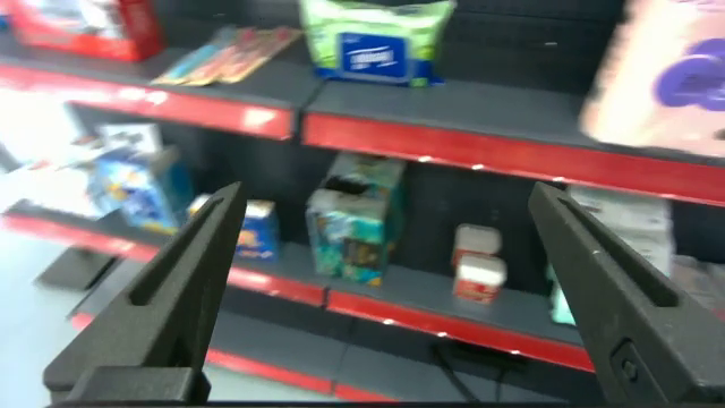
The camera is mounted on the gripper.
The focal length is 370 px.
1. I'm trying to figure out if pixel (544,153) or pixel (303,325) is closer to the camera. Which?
pixel (544,153)
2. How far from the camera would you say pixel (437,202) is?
84.8 centimeters
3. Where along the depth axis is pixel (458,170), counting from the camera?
78.9 centimeters
